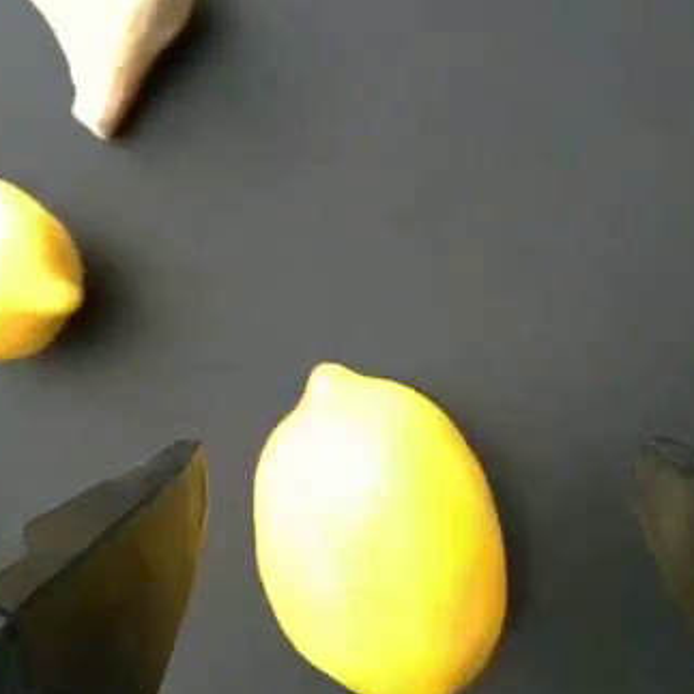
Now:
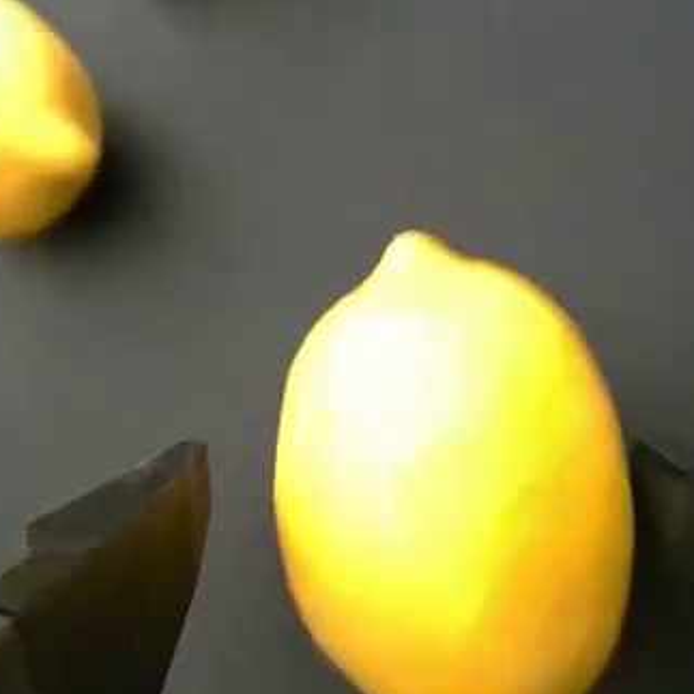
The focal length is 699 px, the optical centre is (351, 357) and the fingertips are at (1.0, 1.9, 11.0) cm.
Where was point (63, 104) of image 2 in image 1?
[55, 265]
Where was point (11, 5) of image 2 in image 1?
[10, 190]
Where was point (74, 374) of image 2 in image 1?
[78, 457]
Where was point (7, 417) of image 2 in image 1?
[27, 494]
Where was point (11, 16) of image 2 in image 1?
[12, 201]
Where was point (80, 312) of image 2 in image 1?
[79, 408]
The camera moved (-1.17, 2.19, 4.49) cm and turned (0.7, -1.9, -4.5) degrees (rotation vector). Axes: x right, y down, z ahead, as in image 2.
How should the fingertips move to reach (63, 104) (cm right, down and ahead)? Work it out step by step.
Same point in image 1: (55, 265)
Lens distortion: small
With the camera's turn undone = (55, 265) rotated by (-0.7, 1.9, 4.5) degrees = (90, 253)
Shift in y = 253 - 104 = 149 px
Pixels from centre = 253 - 357 = -104 px
Depth = (focal length * move down - pixels from centre * move ahead) / shift = (699 * 2.19 - (-104) * 4.49) / 149 = (1530.81 - (-466.96)) / 149 = 1997.77 / 149 = 13.4 cm
Right of the camera = (x - centre x) * depth / focal length = (63 - 351) * 13.4 / 699 = -5.5 cm
Down from the camera = (y - centre y) * depth / focal length = (104 - 357) * 13.4 / 699 = -4.9 cm
From the fingertips = (right, down, depth) - fingertips = (-5.5, -4.9, 13.4) - (1.0, 1.9, 11.0) = (-6.5, -6.8, 2.4) cm
Between the fingers? no
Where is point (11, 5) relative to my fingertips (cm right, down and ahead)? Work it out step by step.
Same point in image 1: (10, 190)
Lens distortion: small
With the camera's turn undone = (10, 190) rotated by (-0.7, 1.9, 4.5) degrees = (53, 177)
Shift in y = 177 - 5 = 172 px
Pixels from centre = 177 - 357 = -180 px
Depth = (focal length * move down - pixels from centre * move ahead) / shift = (699 * 2.19 - (-180) * 4.49) / 172 = (1530.81 - (-808.2)) / 172 = 2339.01 / 172 = 13.6 cm
Right of the camera = (x - centre x) * depth / focal length = (11 - 351) * 13.6 / 699 = -6.6 cm
Down from the camera = (y - centre y) * depth / focal length = (5 - 357) * 13.6 / 699 = -6.8 cm
From the fingertips = (right, down, depth) - fingertips = (-6.6, -6.8, 13.6) - (1.0, 1.9, 11.0) = (-7.6, -8.7, 2.6) cm
Between the fingers? no
